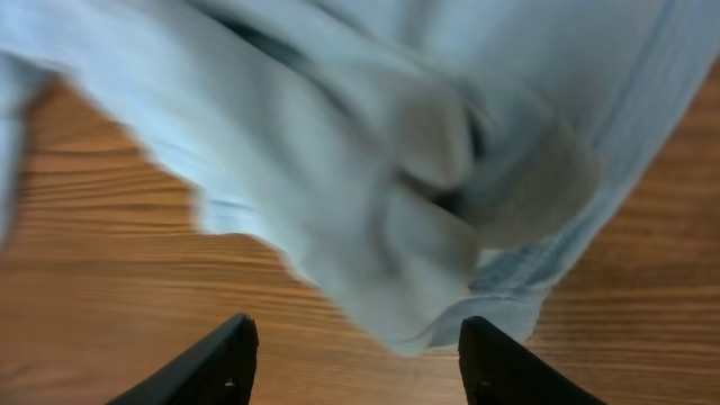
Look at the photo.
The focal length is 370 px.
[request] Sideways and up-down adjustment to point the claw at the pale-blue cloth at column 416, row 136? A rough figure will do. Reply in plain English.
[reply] 2 cm to the right and 4 cm up in the gripper's frame.
